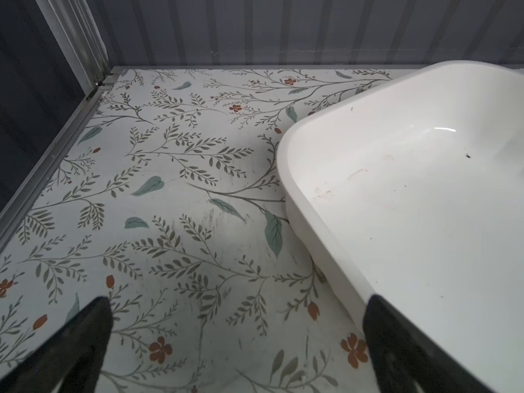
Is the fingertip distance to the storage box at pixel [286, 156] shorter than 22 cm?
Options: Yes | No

Yes

